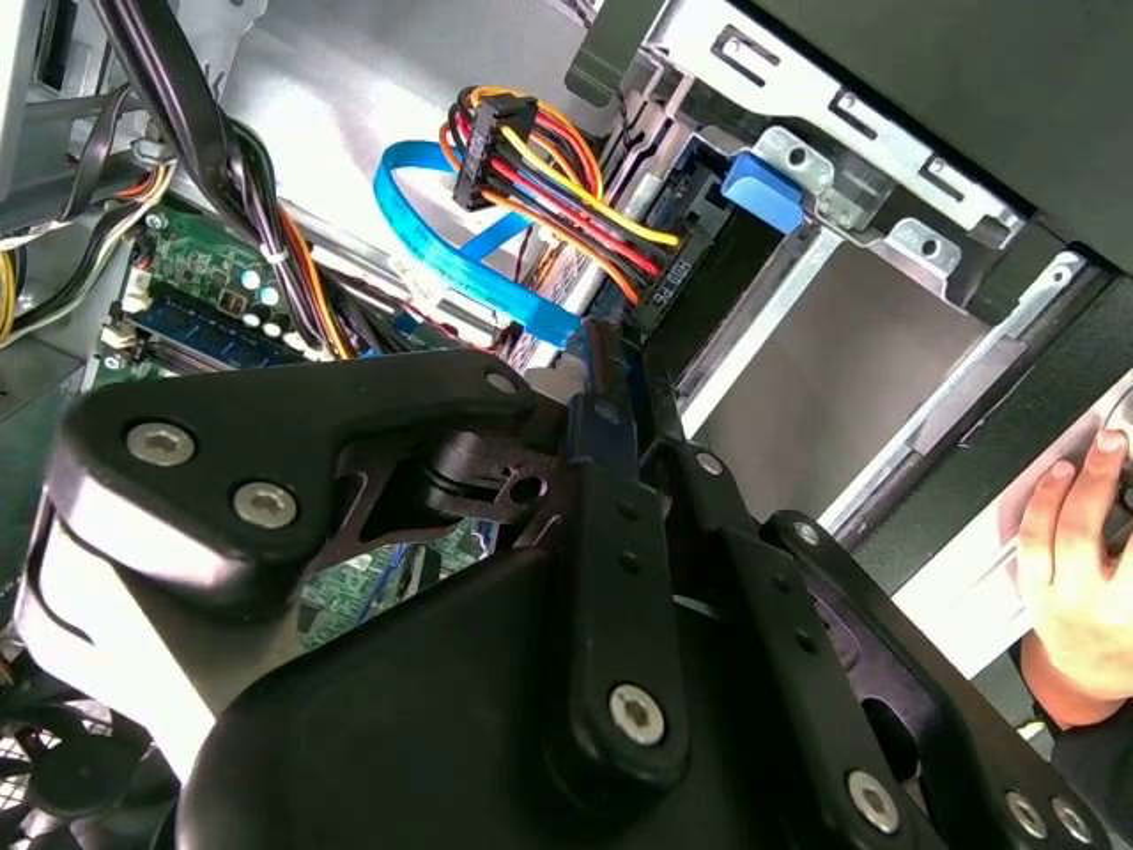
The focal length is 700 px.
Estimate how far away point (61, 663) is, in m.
0.081
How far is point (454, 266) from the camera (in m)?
0.164
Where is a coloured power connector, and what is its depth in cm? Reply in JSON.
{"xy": [501, 110], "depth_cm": 14.1}
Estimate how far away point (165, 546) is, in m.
0.067
